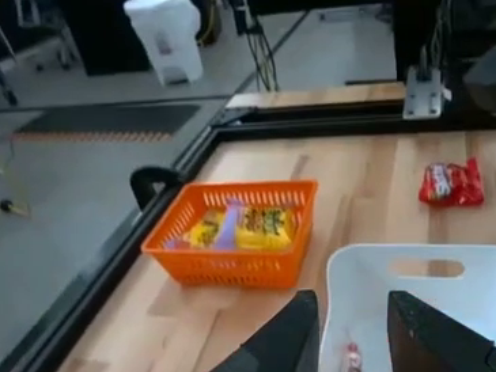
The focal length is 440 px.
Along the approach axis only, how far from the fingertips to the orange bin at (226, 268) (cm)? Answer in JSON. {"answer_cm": 27.6}
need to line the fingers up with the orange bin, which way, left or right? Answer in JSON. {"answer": "left"}
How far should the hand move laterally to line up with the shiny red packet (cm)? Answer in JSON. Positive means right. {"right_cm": 14.0}
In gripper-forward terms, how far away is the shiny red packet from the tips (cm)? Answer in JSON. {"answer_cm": 37.1}
